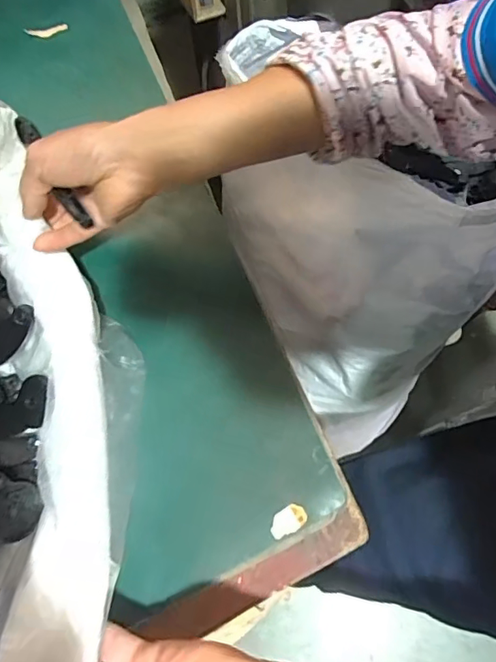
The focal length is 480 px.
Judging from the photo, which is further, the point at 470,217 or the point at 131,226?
the point at 131,226

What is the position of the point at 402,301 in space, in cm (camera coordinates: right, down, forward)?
(15.9, -3.3, 48.6)

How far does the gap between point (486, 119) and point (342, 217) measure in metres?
0.179

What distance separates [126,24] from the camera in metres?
0.496

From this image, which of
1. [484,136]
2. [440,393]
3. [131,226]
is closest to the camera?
[484,136]

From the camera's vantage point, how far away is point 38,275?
0.362 m

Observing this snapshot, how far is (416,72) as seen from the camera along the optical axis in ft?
0.877

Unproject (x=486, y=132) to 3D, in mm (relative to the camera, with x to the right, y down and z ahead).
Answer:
(153, -126, 276)

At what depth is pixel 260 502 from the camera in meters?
0.382

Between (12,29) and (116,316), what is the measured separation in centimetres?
34.4

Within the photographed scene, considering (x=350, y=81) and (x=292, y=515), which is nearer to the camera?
(x=350, y=81)

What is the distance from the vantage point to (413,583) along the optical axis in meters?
0.453

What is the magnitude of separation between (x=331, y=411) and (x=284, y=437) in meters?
0.341

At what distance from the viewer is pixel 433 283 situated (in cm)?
46.4

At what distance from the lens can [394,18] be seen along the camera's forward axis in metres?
0.273

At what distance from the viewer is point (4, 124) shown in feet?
1.090

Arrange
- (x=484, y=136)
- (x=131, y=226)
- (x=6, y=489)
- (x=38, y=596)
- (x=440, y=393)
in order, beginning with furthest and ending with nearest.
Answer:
(x=440, y=393)
(x=131, y=226)
(x=6, y=489)
(x=38, y=596)
(x=484, y=136)

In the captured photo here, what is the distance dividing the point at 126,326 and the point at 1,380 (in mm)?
92

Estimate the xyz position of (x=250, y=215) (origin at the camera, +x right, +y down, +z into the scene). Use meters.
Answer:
(0.004, -0.138, 0.551)

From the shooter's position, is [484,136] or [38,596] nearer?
[484,136]

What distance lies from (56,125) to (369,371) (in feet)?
1.471

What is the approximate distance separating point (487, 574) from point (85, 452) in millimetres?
335

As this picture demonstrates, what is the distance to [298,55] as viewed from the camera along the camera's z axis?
0.931 feet
